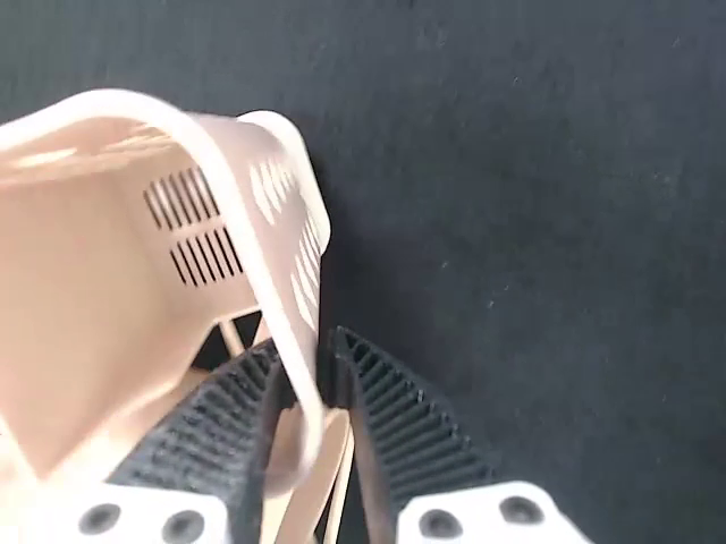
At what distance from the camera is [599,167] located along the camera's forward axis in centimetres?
22.8

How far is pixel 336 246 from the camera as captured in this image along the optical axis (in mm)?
235

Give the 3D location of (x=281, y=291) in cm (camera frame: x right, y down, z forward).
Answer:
(-1.6, 0.6, 11.4)

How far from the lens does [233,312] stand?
0.214m

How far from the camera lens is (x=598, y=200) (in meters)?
0.229

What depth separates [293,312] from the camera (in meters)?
0.115

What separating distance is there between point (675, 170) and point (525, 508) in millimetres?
202

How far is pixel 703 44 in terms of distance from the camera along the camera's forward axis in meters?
0.222

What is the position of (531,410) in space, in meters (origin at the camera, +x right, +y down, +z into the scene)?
(0.080, 0.067, 0.236)

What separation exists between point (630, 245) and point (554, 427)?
89 millimetres

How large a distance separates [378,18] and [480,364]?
0.161 meters

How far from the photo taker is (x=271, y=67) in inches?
9.10

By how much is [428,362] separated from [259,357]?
13.6 centimetres

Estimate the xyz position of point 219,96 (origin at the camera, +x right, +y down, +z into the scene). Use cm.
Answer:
(-6.2, -7.6, 23.4)

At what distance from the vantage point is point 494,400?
237 millimetres

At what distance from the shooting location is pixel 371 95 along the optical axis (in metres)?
0.230

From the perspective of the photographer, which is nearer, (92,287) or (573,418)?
(92,287)

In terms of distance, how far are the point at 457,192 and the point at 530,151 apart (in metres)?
0.036

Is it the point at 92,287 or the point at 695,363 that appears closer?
the point at 92,287

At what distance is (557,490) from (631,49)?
19.9cm
